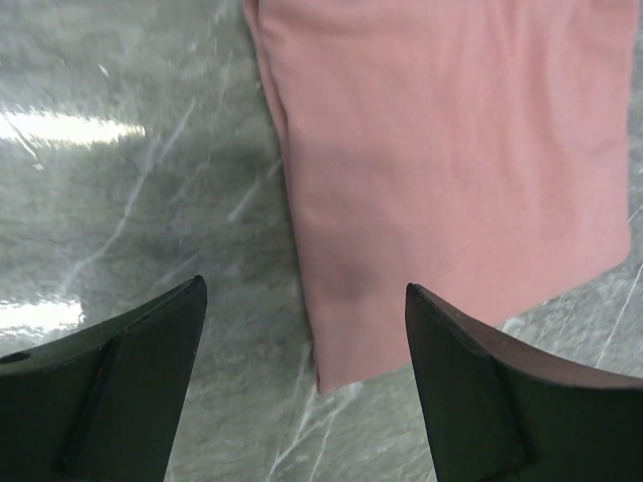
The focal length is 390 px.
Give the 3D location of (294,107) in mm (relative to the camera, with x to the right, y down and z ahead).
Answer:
(-12, -64, 185)

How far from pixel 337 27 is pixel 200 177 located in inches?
3.84

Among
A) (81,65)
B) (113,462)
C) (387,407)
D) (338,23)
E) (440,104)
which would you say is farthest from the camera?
(387,407)

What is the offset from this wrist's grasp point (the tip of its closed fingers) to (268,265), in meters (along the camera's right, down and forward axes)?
(-0.021, -0.006, 0.060)

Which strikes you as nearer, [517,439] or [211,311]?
[517,439]

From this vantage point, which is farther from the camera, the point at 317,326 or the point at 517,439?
the point at 317,326

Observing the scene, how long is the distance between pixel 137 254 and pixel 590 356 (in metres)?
0.387

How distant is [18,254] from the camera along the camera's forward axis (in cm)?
16.2

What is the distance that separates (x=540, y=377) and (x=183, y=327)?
101 mm

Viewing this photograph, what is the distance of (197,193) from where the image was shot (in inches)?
7.36

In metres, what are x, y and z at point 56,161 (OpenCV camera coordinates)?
(-0.109, -0.034, 0.161)

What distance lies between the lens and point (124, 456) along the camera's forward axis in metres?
0.089

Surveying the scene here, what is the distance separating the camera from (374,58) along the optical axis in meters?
0.200

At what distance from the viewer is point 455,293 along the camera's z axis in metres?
0.225

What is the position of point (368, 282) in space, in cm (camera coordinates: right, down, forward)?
(2.7, 2.2, 21.8)

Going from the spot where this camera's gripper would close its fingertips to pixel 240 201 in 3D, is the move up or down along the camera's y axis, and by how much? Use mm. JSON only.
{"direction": "up", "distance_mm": 39}

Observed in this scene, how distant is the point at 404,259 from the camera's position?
225 mm

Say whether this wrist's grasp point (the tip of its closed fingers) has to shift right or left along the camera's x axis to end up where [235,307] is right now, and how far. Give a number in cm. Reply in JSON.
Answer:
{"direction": "left", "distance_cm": 3.8}

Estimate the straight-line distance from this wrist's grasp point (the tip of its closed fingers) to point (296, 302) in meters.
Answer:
0.073

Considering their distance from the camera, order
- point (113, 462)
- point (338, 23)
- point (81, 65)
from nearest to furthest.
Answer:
point (113, 462) → point (81, 65) → point (338, 23)

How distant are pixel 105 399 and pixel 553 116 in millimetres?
293

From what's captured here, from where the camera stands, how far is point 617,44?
271 millimetres

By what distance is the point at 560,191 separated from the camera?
0.259 metres

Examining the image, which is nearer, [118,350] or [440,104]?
[118,350]

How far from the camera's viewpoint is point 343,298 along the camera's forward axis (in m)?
0.214

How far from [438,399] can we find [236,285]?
125 mm

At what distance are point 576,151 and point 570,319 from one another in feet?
0.487
